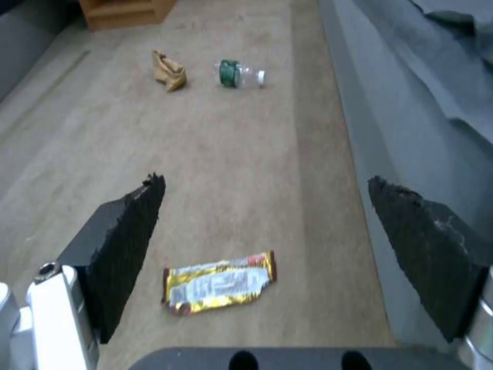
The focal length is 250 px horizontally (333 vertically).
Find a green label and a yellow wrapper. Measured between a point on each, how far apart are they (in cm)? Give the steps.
Green label: pixel (228, 71), depth ≈ 79.9 cm
Yellow wrapper: pixel (197, 288), depth ≈ 43.9 cm
Offset across the image ≈ 41.2 cm
Depth offset = 79.9 − 43.9 = 36.0 cm
Distance = √(offset across the image² + depth offset²) = √(41.2² + 36.0²) = 54.7 cm
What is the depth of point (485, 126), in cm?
16.1
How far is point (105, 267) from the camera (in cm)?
7.6
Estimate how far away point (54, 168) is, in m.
0.702
